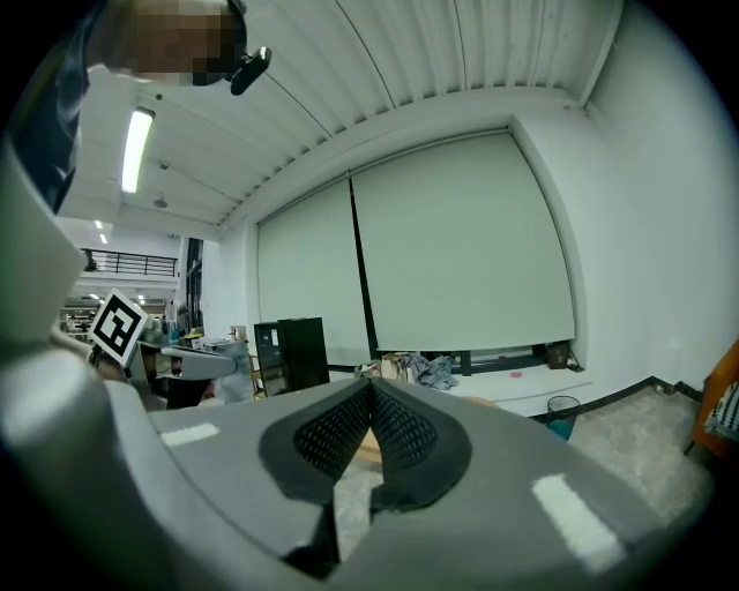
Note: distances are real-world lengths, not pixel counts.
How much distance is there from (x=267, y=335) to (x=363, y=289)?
914mm

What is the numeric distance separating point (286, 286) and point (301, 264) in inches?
14.57

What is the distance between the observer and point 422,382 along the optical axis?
115.6cm

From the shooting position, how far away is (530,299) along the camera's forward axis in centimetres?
103.3

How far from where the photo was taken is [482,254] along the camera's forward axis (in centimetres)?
120.1

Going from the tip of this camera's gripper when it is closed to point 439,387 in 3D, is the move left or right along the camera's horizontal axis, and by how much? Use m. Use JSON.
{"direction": "right", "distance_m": 0.498}

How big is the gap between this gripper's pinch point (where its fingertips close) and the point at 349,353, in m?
1.68

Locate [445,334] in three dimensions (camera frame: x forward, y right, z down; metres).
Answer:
(1.328, 0.586, 0.338)

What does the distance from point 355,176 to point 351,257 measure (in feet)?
3.12

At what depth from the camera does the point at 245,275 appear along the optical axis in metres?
2.19

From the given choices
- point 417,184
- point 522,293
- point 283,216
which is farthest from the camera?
point 283,216

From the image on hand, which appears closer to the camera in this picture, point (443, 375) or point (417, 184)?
point (443, 375)

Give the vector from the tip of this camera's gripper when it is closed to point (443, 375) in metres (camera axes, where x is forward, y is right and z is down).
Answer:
(1.077, 0.543, 0.575)

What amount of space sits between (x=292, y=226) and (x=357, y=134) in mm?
1332

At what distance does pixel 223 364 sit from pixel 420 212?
1591 mm

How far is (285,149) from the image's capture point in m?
1.51

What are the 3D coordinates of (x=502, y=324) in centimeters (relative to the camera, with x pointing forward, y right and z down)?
(112.7, 98.5, 24.6)

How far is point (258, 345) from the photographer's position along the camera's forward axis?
1.14 meters

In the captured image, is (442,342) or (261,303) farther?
(261,303)

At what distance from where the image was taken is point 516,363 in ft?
3.76

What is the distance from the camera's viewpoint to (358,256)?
65.28 inches

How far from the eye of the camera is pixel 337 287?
68.42 inches

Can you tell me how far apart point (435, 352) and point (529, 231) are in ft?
4.13

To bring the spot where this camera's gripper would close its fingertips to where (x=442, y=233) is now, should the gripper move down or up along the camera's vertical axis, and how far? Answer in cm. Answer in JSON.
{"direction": "up", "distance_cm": 53.8}

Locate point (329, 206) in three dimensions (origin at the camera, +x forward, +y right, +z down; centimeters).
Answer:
(181.3, -48.8, -98.0)

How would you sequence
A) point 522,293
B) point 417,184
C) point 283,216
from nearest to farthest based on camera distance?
point 522,293 < point 417,184 < point 283,216

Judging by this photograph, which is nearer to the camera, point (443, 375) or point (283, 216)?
point (443, 375)
